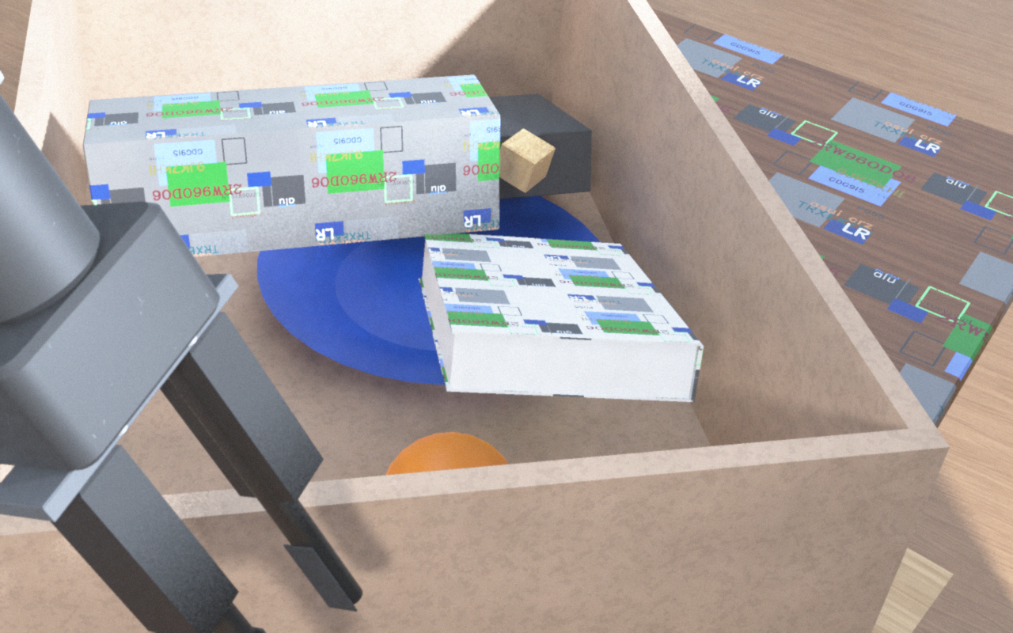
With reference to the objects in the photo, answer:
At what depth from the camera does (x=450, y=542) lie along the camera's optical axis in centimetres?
51.5

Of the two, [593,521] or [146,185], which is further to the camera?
[146,185]

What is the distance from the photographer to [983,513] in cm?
177.7

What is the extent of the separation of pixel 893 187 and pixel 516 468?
64.1 cm

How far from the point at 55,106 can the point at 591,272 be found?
343mm

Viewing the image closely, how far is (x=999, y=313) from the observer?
3.029ft

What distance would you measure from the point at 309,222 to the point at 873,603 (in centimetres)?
35.6

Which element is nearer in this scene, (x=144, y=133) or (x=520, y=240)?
(x=144, y=133)

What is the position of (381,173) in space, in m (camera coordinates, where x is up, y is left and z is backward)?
(0.079, 0.069, -0.707)

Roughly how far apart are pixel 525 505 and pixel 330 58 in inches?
23.49

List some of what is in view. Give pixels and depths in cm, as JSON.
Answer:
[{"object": "block", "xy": [525, 160], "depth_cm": 83.6}]

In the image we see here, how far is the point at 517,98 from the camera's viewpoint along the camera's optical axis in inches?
38.59

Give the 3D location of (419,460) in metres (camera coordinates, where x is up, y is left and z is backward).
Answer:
(-0.073, 0.043, -0.642)

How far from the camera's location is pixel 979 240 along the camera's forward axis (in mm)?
996

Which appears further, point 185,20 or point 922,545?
point 922,545

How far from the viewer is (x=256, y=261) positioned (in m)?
0.88

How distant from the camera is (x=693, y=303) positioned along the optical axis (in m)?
0.79

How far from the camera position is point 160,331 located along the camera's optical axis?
34.6 cm
